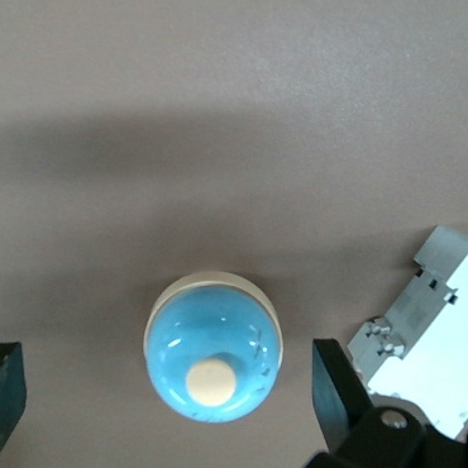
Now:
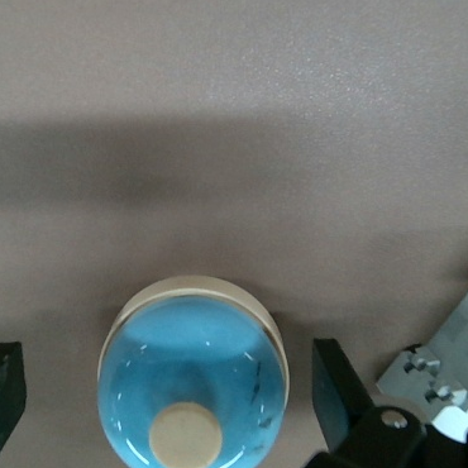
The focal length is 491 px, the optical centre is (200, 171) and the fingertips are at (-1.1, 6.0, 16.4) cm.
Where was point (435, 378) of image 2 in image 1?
[385, 339]
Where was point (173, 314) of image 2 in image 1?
[197, 300]
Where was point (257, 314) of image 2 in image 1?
[257, 297]
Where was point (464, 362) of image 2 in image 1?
[405, 327]
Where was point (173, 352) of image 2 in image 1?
[199, 326]
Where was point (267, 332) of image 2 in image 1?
[265, 310]
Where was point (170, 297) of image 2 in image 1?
[193, 288]
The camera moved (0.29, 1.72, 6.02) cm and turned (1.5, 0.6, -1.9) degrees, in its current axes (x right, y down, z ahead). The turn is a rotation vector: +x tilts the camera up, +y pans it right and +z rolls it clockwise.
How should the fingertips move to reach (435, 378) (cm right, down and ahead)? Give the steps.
Match in image 1: (385, 339)
Lens distortion: small
With the camera's turn undone = (385, 339) rotated by (-1.5, -0.6, 1.9) degrees = (375, 359)
Parallax in x = 375 - 435 = -60 px
Pixels from centre = 375 - 200 = 175 px
Depth = (focal length × move right - pixels from centre × move ahead) / parallax = (491 × 0.29 - 175 × 6.02) / (-60) = (142.39 - 1053.5) / (-60) = -911.11 / (-60) = 15.2 cm
Right of the camera ≈ 7.3 cm
Down from the camera ≈ 6.5 cm
Offset = (right, down, depth) - fingertips = (7.3, 6.5, 15.2) - (-1.1, 6.0, 16.4) = (8.4, 0.5, -1.2) cm
Between the fingers? no
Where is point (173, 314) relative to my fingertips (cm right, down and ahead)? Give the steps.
Match in image 1: (197, 300)
Lens distortion: small
With the camera's turn undone = (197, 300) rotated by (-1.5, -0.6, 1.9) degrees = (187, 314)
Parallax in x = 187 - 173 = 14 px
Pixels from centre = 187 - 200 = -13 px
Depth = (focal length × move right - pixels from centre × move ahead) / parallax = (491 × 0.29 - (-13) × 6.02) / 14 = (142.39 - (-78.26)) / 14 = 220.65 / 14 = 15.8 cm
Right of the camera = (x - centre x) × depth / focal length = (173 - 200) × 15.8 / 491 = -0.9 cm
Down from the camera = (y - centre y) × depth / focal length = (314 - 171) × 15.8 / 491 = 4.6 cm
Offset = (right, down, depth) - fingertips = (-0.9, 4.6, 15.8) - (-1.1, 6.0, 16.4) = (0.2, -1.4, -0.6) cm
Between the fingers? maybe
